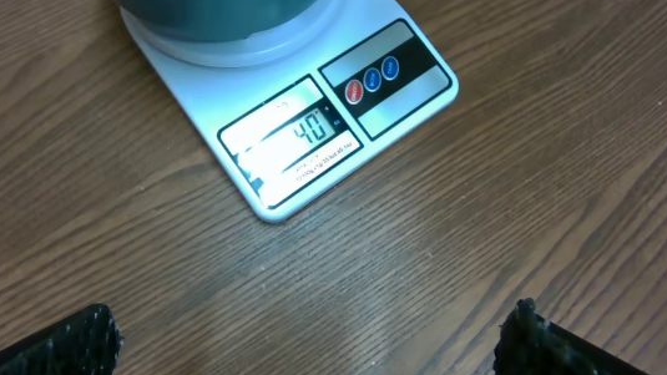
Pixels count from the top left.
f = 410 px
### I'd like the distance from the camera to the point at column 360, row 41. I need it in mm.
254

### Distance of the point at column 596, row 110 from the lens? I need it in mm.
278

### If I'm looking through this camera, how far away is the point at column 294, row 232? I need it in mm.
239

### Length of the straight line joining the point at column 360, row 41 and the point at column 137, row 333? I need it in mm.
215

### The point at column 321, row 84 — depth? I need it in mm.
245

